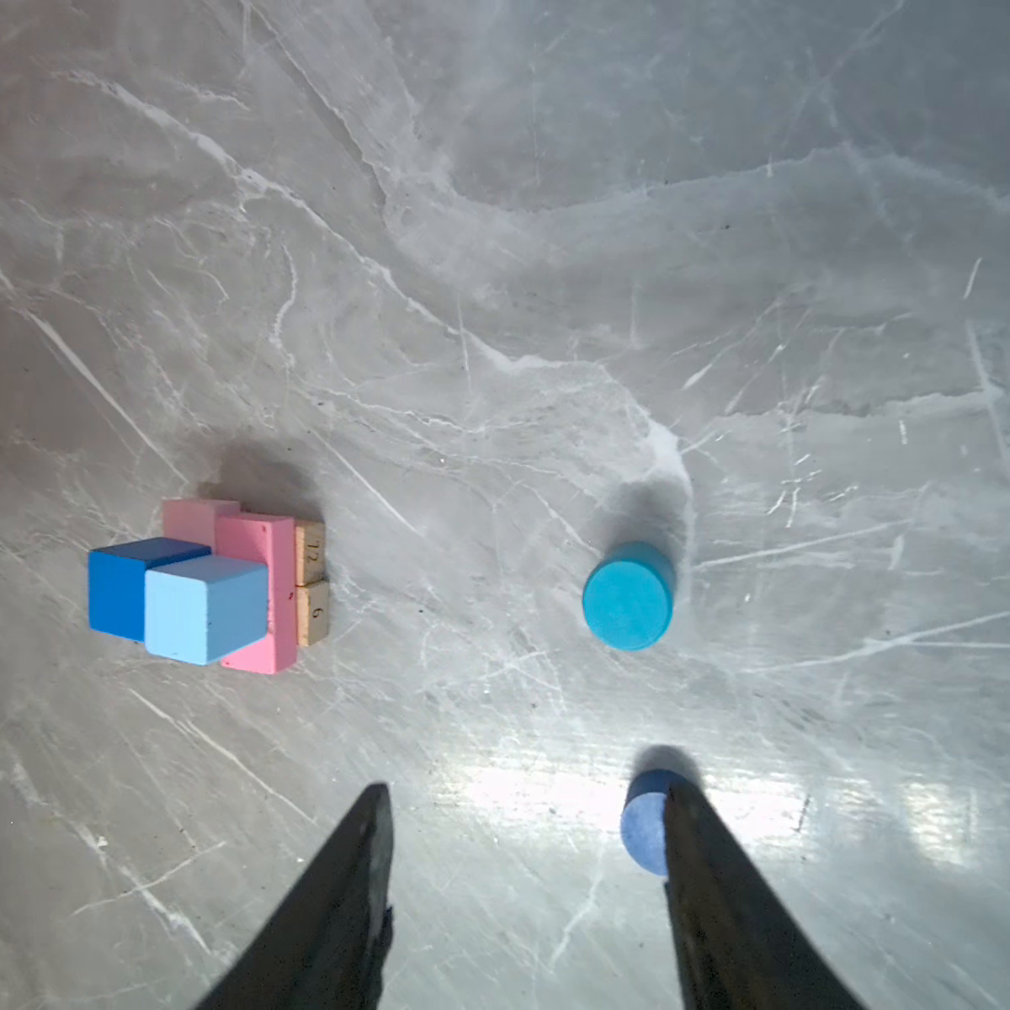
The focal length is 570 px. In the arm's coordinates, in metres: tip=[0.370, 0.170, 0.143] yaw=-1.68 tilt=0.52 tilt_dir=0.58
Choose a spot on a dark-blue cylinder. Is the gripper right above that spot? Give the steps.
Dark-blue cylinder: pixel (645, 826)
Spot straight below the gripper: (626, 631)
Gap right in the image ~ 0.005 m
Gap up in the image ~ -0.072 m
Image right, in the arm's axes = (cos(yaw), sin(yaw)) = (cos(-1.68), sin(-1.68)) = (-0.109, -0.994)
Image up, in the arm's axes = (-sin(yaw), cos(yaw)) = (0.994, -0.109)
Move = gap right * image right + gap up * image up = 0.005 * (-0.109, -0.994) + (-0.072) * (0.994, -0.109) = (-0.072, 0.003) m
Target = tip + move = (0.370, 0.170) + (-0.072, 0.003) = (0.298, 0.173) m
Length of the move = sqrt((-0.072)**2 + 0.003**2) = 0.072 m
Lined up (within 0.02 m)? 0.072 >= 0.02, so no
